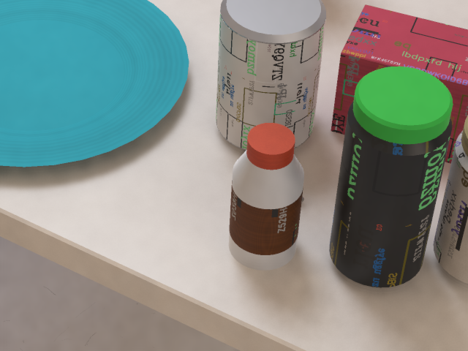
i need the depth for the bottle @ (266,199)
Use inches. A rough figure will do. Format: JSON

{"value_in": 31}

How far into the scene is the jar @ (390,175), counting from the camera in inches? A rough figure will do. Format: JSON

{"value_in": 29}

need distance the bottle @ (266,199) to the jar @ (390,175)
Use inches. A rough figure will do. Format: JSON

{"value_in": 3}

